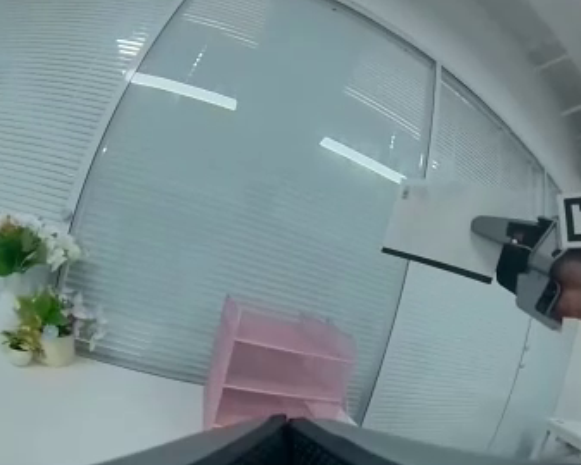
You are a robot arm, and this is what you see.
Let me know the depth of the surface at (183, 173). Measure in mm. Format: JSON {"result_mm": 749}
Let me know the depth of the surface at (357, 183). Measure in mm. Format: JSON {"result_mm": 914}
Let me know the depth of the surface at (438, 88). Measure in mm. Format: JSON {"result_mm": 1148}
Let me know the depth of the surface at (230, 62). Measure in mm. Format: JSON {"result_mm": 854}
